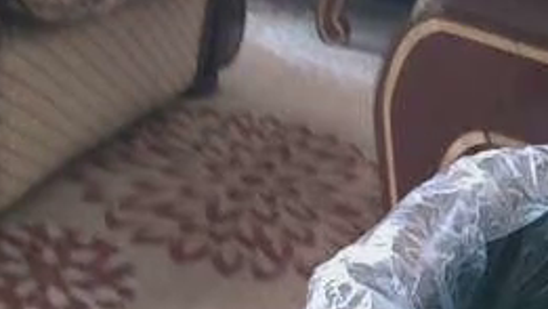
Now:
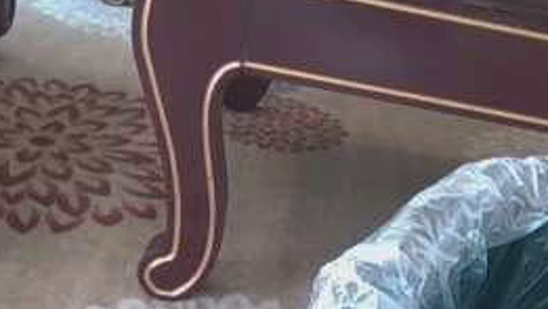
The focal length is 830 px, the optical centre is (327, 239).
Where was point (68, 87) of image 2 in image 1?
[281, 126]
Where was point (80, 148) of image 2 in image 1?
[289, 192]
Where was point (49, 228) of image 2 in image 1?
[252, 273]
